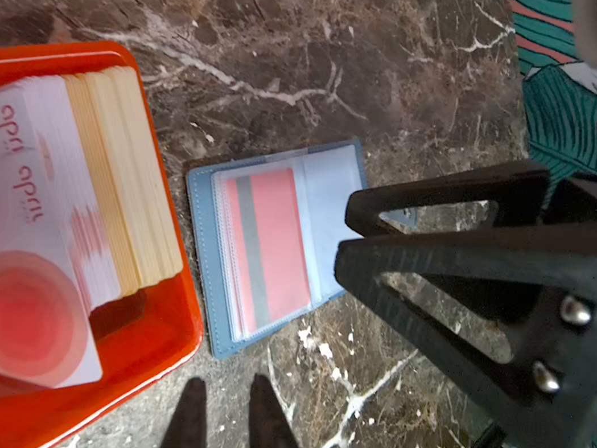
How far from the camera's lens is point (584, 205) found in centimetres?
15.4

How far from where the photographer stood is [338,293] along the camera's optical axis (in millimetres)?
296

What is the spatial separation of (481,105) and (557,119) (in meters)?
0.22

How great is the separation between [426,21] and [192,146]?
0.30 m

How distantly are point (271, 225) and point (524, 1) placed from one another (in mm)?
602

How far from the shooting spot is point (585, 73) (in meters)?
0.60

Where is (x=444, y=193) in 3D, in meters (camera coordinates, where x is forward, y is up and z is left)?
(0.178, 0.014, -0.060)

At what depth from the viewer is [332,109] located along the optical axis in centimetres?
30.1

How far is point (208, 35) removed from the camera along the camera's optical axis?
21.9cm

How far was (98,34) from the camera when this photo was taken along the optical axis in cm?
17.2

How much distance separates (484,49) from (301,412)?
442 mm

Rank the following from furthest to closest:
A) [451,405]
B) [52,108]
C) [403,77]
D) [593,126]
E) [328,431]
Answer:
[593,126] > [451,405] > [403,77] > [328,431] > [52,108]

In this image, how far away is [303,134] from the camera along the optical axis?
279 millimetres

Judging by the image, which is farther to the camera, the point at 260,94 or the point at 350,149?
the point at 350,149

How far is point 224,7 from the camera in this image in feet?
0.74

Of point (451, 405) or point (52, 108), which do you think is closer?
point (52, 108)

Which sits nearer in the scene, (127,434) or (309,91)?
(127,434)

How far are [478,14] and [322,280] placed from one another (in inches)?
15.49

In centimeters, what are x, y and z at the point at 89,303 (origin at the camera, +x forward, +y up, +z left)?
(13.8, -2.9, 8.0)

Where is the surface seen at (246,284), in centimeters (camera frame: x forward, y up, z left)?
(23.3, -3.3, 3.4)

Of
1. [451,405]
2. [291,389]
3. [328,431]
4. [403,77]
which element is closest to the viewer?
[291,389]

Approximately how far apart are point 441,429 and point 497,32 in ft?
1.44

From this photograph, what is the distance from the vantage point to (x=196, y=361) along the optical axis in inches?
8.71
